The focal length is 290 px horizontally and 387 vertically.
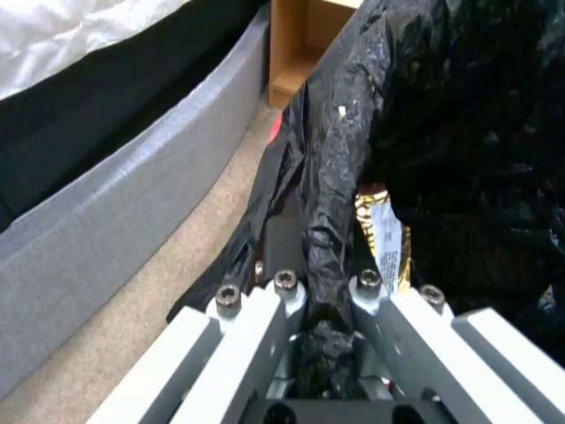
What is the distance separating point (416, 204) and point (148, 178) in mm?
456

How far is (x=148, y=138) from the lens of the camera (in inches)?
20.53

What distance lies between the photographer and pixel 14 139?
357mm

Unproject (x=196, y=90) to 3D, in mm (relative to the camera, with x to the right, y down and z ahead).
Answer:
(-185, -194, 617)

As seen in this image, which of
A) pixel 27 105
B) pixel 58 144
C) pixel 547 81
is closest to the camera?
pixel 547 81

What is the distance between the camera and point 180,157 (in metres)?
0.578

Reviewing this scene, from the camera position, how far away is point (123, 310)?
20.89 inches

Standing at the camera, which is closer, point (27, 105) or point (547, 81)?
point (547, 81)

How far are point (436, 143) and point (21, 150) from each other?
0.479m

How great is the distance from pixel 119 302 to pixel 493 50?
60.4cm

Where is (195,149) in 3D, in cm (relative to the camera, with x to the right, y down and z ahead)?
(-18.5, -10.0, 61.4)

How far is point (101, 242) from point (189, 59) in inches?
12.48

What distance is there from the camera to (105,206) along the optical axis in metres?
0.464

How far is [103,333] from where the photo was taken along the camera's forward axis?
0.505 metres

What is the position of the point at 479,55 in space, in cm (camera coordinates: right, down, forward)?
(11.9, -7.0, 17.2)

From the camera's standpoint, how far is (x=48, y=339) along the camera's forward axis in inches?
17.99

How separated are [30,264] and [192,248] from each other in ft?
0.896

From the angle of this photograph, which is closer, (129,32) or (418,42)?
(418,42)

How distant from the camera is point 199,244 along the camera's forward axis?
0.627m

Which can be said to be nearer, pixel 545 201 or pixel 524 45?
pixel 524 45

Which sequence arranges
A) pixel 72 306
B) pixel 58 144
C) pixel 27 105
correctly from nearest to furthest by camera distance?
pixel 27 105 → pixel 58 144 → pixel 72 306

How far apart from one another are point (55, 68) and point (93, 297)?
0.293 metres

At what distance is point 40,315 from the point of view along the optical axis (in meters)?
0.432
